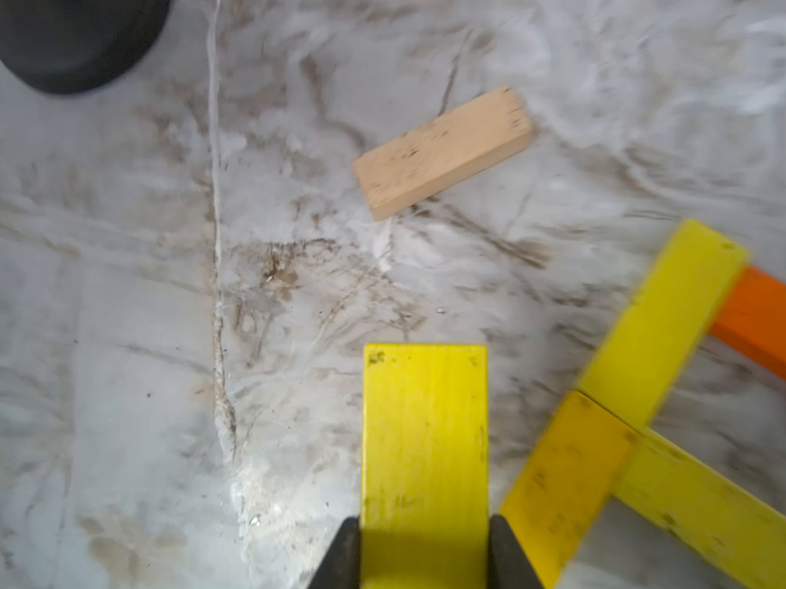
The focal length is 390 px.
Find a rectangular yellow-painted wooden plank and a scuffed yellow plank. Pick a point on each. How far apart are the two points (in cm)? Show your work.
Rectangular yellow-painted wooden plank: at (562, 489), depth ≈ 15.7 cm
Scuffed yellow plank: at (635, 367), depth ≈ 16.3 cm
Gap in the image plane ≈ 5.6 cm
Depth gap = 16.3 − 15.7 = 0.6 cm
Straight-line distance = √(gap in the image plane² + depth gap²) = √(5.6² + 0.6²) = 5.6 cm
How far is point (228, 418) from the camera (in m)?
0.192
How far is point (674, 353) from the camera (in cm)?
16.3
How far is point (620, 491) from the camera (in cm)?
15.5
